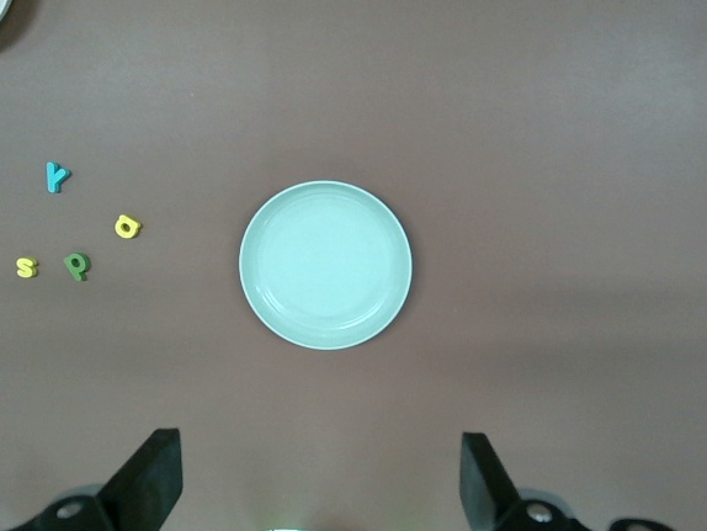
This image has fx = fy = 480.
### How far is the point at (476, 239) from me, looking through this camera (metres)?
0.557 metres.

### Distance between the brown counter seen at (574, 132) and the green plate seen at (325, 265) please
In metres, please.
0.318 metres.

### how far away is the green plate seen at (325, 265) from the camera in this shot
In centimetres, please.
56.7 centimetres.

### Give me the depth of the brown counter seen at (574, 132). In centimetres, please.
52.7 centimetres.

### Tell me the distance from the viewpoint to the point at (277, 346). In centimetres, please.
59.7 centimetres.

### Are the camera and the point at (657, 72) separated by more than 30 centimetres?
Yes.

